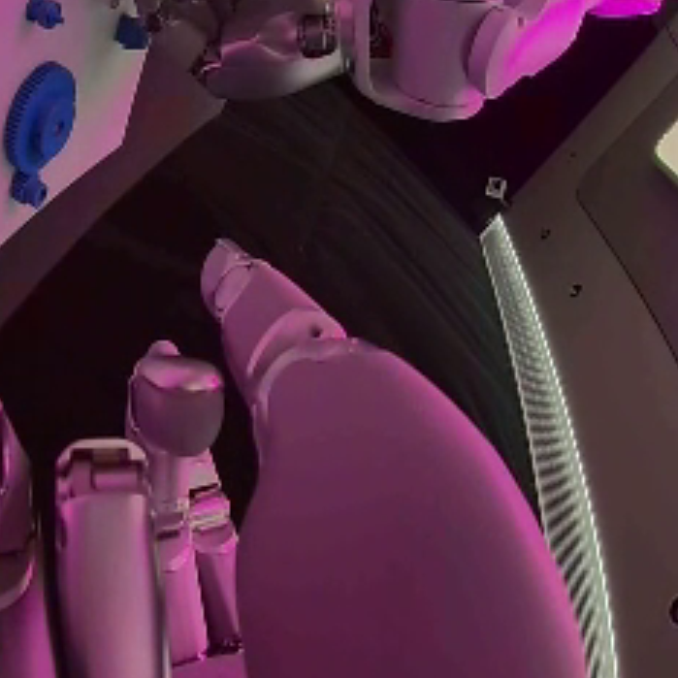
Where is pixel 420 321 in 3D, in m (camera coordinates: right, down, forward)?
(0.292, -0.053, 1.410)

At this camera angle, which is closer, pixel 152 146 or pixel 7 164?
pixel 7 164

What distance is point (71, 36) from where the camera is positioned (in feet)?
0.626

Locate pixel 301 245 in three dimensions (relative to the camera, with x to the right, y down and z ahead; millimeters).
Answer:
(-102, -210, 1096)

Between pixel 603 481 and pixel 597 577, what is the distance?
1.050ft

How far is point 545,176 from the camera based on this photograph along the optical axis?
8.703 ft

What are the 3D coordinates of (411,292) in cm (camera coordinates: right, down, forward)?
(27.3, -14.2, 147.8)

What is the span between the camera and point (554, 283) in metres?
2.148

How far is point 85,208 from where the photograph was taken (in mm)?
362

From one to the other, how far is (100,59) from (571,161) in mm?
3005

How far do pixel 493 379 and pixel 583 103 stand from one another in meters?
2.111

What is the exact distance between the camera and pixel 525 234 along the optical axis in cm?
256.5

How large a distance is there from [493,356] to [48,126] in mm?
1884

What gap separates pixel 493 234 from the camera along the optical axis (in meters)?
2.845

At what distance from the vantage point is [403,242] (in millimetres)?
1694

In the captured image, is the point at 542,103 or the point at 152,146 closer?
the point at 152,146

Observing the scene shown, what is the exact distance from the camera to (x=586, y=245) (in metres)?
2.059

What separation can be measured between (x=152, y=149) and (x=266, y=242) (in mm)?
504

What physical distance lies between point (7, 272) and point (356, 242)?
117.9 centimetres

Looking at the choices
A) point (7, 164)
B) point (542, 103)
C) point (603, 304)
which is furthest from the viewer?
point (542, 103)

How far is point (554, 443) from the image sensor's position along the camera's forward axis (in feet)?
5.305

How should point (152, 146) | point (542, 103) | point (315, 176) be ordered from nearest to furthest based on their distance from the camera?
point (152, 146) → point (315, 176) → point (542, 103)
